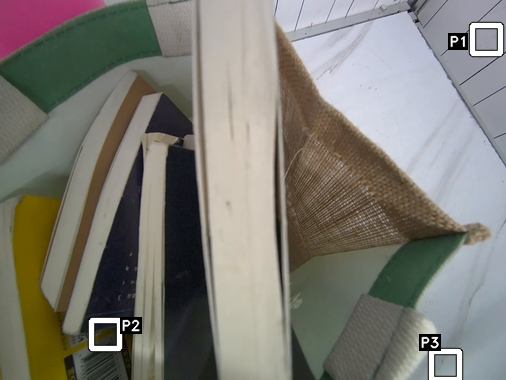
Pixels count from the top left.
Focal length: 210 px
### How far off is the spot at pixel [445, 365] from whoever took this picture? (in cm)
31.2 cm

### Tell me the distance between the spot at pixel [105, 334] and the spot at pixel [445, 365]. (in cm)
44.7 cm

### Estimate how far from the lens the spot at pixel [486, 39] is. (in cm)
42.3 cm

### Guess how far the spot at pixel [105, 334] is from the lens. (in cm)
13.4 cm

